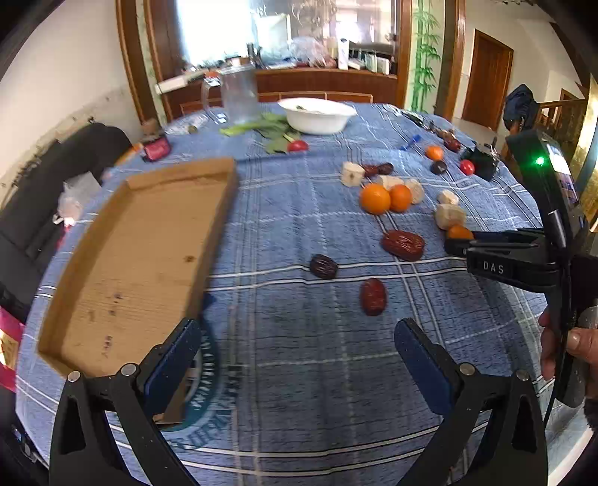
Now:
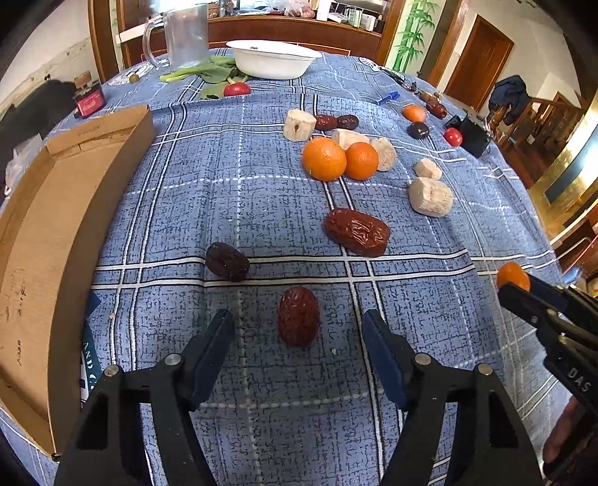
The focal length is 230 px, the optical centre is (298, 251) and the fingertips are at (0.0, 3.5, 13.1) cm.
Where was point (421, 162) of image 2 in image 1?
[442, 193]
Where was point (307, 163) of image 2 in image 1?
[364, 203]
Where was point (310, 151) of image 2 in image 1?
[365, 195]
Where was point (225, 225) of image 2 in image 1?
[315, 245]
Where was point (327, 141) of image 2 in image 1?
[377, 187]
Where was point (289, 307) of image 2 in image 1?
[369, 290]
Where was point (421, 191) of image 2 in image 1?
[443, 214]
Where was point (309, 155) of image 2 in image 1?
[365, 197]
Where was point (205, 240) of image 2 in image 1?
[303, 255]
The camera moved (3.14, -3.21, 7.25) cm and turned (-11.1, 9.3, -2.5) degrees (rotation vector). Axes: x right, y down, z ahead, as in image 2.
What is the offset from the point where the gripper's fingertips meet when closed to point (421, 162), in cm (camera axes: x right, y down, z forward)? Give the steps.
Match in image 1: (442, 193)
Lens distortion: too large to triangulate
Depth ≈ 19.6 cm
Right of the camera ≈ 12.5 cm
Down from the camera ≈ -9.0 cm
From the fingertips = (right, down, depth) − fingertips = (12.5, -9.0, 19.6) − (0.0, 3.5, 13.1) = (12.5, -12.5, 6.5) cm
Is that point where the fingertips would close? no
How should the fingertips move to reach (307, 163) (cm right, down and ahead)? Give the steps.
Match in image 1: (364, 203)
Lens distortion: too large to triangulate
Depth ≈ 16.6 cm
Right of the camera ≈ 0.7 cm
Down from the camera ≈ -6.7 cm
From the fingertips = (right, down, depth) − fingertips = (0.7, -6.7, 16.6) − (0.0, 3.5, 13.1) = (0.7, -10.2, 3.5) cm
Is that point where the fingertips would close? no
